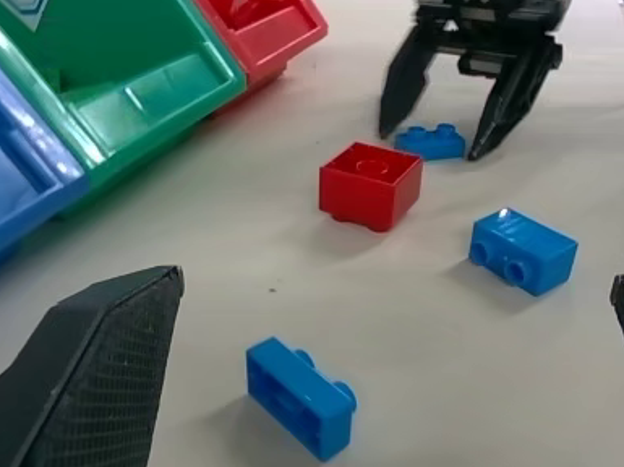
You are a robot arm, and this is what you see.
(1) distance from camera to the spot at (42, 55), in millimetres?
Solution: 347
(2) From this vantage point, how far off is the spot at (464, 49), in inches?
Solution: 13.5
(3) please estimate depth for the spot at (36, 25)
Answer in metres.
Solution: 0.341
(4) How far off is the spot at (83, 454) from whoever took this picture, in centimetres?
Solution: 6.6
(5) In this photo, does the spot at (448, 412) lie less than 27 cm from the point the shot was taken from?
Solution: yes
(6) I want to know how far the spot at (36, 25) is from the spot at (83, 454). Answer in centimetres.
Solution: 32.6
